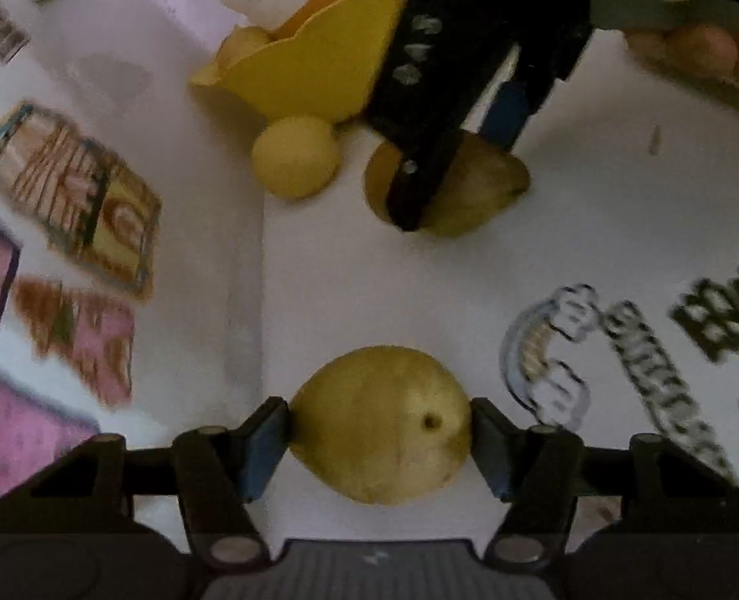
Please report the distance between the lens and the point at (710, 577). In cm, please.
Its depth is about 4.4 centimetres.

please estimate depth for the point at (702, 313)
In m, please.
It's roughly 0.138 metres from the lens.

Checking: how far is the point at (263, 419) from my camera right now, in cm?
Roughly 11.9 centimetres.

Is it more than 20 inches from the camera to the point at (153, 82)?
Nope.

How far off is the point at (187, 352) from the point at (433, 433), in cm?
Somewhere around 13.5 centimetres.

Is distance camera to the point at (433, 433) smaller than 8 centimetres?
Nope.

